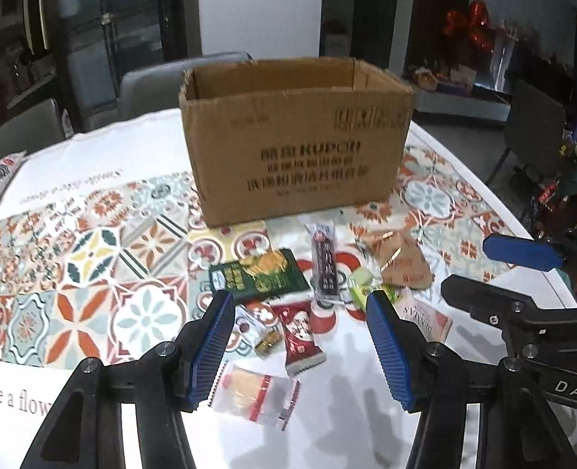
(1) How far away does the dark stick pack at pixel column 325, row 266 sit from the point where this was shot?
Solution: Somewhere near 25.6 centimeters.
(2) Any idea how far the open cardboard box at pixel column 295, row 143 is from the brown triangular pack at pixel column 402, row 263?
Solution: The distance is about 14.9 centimeters.
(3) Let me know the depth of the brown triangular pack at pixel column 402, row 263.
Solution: Roughly 23.7 centimeters from the viewpoint.
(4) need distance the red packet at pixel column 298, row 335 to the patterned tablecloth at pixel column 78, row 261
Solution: Looks like 28.4 centimeters.
